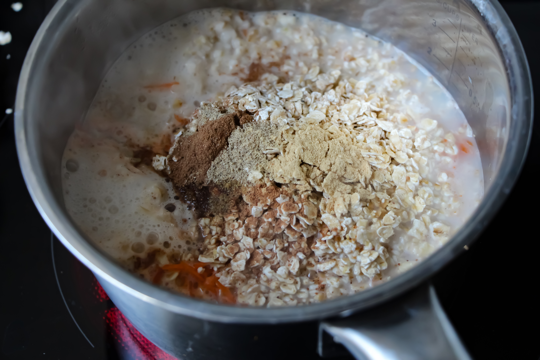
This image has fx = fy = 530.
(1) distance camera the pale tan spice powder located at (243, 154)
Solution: 18.9 centimeters
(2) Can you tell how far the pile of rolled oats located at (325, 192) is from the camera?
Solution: 18.1 centimeters
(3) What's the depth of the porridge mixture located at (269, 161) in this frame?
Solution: 18.8 centimeters
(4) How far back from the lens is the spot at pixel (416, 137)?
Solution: 19.8 centimeters
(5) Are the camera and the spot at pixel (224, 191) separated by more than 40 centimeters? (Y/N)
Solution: N
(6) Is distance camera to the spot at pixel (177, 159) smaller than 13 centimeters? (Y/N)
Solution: N
